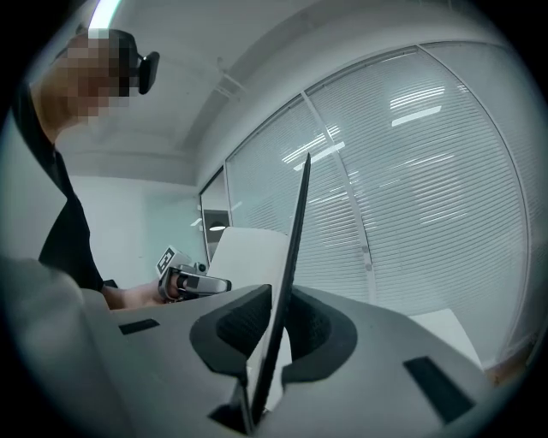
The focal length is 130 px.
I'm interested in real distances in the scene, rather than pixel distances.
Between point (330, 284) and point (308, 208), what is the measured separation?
0.523 meters

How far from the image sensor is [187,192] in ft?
6.763

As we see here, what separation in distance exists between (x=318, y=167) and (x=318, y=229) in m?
0.424

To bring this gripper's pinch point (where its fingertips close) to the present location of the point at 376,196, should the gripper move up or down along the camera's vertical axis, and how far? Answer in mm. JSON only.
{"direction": "up", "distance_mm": 174}

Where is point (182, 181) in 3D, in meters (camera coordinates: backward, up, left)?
(-2.063, 0.679, 1.710)

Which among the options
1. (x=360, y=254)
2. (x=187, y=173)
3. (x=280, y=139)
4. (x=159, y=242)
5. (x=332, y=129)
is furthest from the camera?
(x=187, y=173)

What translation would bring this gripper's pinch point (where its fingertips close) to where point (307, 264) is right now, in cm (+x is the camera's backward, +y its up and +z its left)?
(-74.2, -26.8, -23.4)

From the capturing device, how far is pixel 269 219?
109.3 cm

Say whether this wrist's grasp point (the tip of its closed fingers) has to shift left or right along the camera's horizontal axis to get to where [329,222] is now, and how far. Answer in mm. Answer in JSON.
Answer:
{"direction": "right", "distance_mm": 346}

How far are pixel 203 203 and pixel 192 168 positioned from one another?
78.8 cm

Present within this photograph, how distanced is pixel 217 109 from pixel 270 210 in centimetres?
219.3

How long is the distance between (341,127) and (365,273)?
93.3 centimetres

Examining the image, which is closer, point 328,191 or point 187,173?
point 328,191

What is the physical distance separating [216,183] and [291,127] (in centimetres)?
142.2

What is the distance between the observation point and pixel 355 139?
0.658 metres

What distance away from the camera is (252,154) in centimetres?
126.6

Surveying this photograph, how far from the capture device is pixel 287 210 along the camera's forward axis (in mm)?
980

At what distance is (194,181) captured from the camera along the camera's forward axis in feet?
7.200

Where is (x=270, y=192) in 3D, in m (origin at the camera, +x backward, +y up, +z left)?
(-1.095, 0.218, 0.040)

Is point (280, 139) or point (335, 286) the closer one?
point (335, 286)

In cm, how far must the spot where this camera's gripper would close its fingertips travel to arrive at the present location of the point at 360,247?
73.7

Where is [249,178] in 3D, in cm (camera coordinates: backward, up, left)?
(-127.4, 40.8, 25.7)

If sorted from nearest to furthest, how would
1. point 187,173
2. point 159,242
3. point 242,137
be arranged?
point 242,137, point 159,242, point 187,173

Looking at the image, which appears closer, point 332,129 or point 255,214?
point 332,129

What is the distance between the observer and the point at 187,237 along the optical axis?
192.6 centimetres

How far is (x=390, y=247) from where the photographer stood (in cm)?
54.2

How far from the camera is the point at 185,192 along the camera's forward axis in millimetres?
2042
